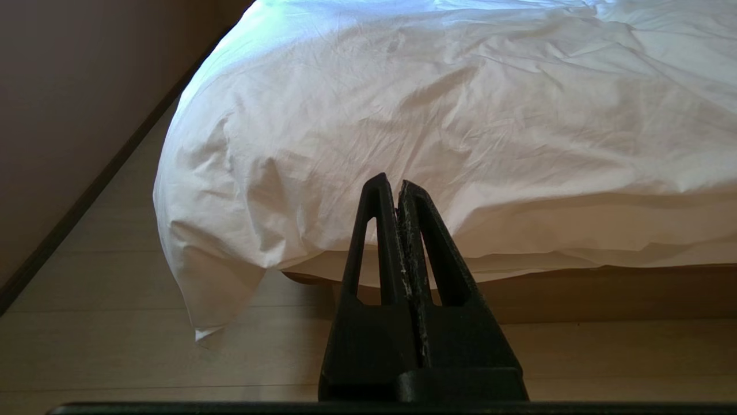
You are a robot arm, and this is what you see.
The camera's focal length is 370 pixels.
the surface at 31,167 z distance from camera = 1056 millimetres
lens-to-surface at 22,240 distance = 1027 millimetres
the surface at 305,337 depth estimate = 868 millimetres
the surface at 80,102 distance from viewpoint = 1237 millimetres
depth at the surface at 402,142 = 446 millimetres
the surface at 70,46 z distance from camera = 1199 millimetres
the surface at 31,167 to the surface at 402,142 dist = 1171 millimetres
